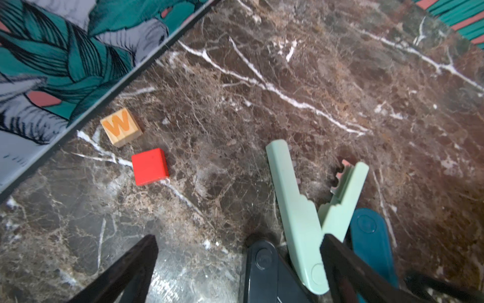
**Which is closest to the pincers, the lettered wooden block @ (x=120, y=125) or the red block @ (x=150, y=167)?**
The red block is nearer.

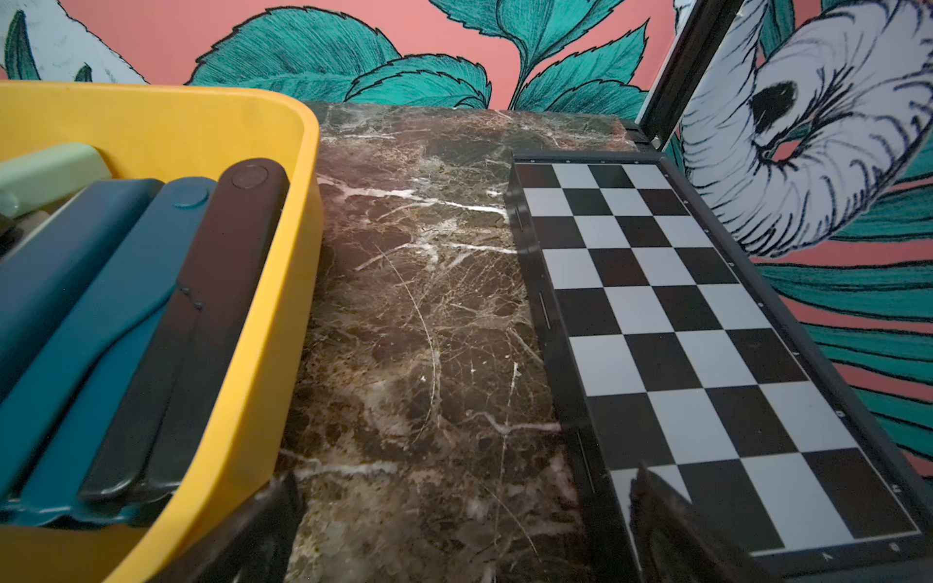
**Which is closest to the pincers, the black-and-white chequered board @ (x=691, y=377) or the shallow yellow tray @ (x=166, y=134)?**
The black-and-white chequered board is nearer.

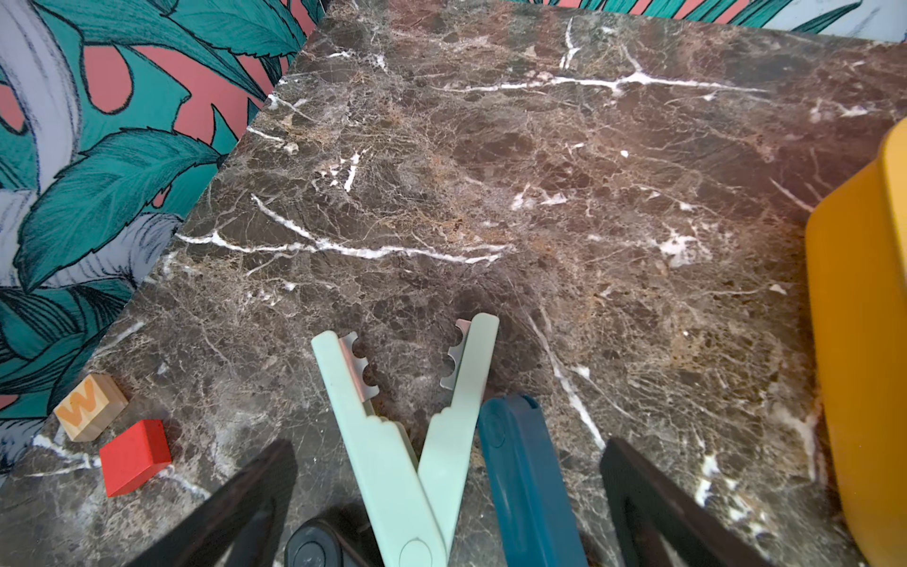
**Which is closest to the pincers, the red block @ (x=137, y=453) or the mint-green V-shaped pliers?**
The mint-green V-shaped pliers is nearer.

